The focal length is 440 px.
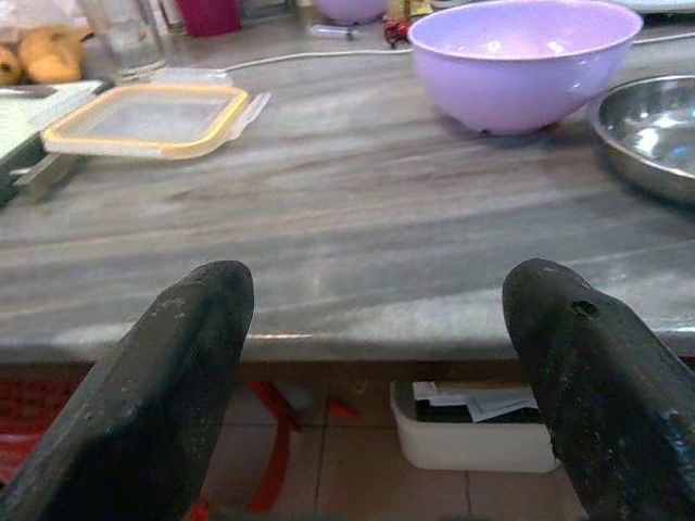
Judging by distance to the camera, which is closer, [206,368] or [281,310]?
[206,368]

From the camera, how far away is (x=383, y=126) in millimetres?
330

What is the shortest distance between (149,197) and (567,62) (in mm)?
263

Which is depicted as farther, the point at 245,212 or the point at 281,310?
the point at 245,212

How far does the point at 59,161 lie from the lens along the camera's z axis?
32.0 cm

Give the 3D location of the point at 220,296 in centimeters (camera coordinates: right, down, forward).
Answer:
(-2.4, 0.7, 8.2)

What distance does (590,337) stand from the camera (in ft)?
0.226

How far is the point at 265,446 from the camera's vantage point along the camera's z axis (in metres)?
0.837

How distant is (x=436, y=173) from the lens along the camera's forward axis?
0.274m

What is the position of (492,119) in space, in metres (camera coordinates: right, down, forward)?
(0.089, -0.088, 0.276)

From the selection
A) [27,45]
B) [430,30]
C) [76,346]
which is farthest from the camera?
[27,45]

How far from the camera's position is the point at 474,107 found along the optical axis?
0.900 ft

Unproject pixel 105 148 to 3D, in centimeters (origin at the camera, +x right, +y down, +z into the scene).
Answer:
(-16.9, -7.8, 30.3)

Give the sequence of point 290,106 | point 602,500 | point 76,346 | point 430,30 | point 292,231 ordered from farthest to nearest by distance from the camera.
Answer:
point 290,106
point 430,30
point 292,231
point 76,346
point 602,500

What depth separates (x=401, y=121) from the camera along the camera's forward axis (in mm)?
334

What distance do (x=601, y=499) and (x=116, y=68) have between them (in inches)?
22.63

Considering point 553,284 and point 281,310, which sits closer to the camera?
point 553,284

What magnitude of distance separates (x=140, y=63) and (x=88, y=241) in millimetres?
318

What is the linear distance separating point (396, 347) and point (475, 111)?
0.557 ft

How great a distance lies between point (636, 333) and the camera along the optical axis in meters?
0.067

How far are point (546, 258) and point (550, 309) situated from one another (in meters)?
0.139

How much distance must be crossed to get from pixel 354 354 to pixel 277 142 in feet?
0.653

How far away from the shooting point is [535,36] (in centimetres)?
33.0
